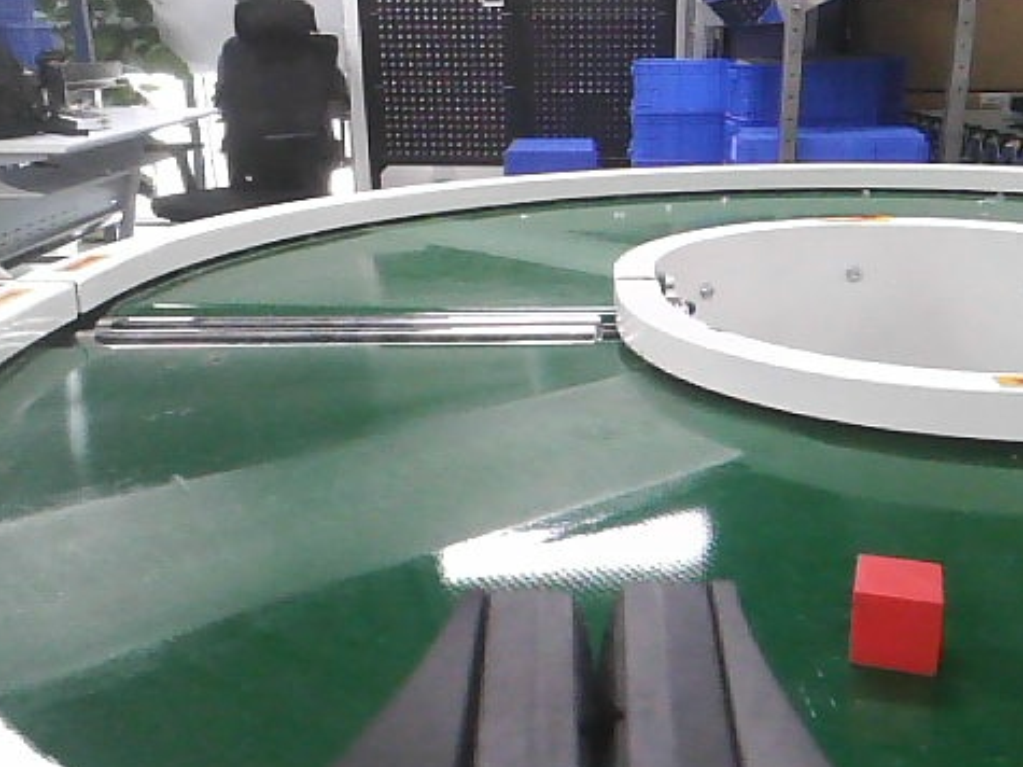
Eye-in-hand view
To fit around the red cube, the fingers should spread 1.4in.
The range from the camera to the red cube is 17.5in.
